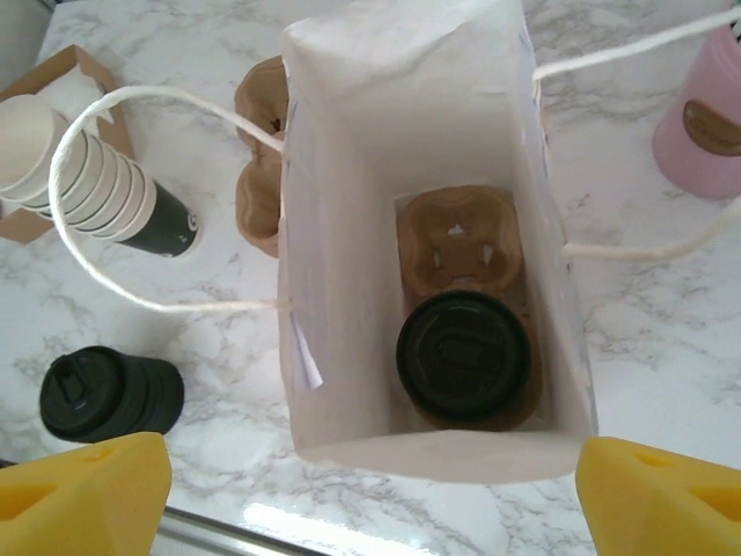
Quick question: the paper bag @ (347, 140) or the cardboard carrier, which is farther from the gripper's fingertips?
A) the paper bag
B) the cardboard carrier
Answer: B
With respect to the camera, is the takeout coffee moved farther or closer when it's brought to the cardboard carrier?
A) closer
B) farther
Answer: B
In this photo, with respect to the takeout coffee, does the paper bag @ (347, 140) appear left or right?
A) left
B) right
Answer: A
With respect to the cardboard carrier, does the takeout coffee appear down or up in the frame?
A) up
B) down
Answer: B
